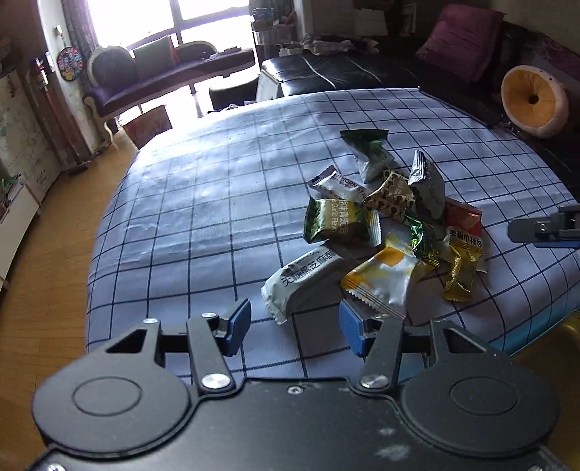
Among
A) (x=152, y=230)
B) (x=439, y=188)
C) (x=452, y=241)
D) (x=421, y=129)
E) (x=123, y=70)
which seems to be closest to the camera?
(x=452, y=241)

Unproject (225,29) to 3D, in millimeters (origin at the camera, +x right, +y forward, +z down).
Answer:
(-748, 2114, -2149)

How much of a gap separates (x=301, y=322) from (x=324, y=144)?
22.9 centimetres

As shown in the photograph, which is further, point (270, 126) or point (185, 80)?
point (185, 80)

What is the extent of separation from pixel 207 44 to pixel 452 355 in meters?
2.984

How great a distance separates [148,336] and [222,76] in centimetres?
258.0

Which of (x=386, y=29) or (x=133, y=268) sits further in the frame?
(x=386, y=29)

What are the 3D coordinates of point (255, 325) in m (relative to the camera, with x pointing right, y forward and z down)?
(-0.032, 0.193, 0.065)

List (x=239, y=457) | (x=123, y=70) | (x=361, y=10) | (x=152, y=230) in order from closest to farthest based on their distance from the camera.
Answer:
(x=239, y=457), (x=152, y=230), (x=361, y=10), (x=123, y=70)

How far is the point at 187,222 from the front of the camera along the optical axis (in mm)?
263

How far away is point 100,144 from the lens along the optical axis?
200.2 cm

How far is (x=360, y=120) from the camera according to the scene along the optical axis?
36.0 centimetres

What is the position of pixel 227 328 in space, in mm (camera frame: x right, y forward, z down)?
(-27, 98, 35)

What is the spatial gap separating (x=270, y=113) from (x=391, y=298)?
32.8cm

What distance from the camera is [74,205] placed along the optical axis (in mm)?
1437

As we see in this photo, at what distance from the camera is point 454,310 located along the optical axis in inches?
7.13

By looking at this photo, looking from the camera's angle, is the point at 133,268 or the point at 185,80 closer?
the point at 133,268

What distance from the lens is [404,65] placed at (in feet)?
4.309

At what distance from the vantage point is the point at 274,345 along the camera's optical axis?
0.182 meters

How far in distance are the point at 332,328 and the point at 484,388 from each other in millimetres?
143

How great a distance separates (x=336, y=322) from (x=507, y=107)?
1310mm

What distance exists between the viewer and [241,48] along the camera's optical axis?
82.39 inches

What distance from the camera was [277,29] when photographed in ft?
6.019
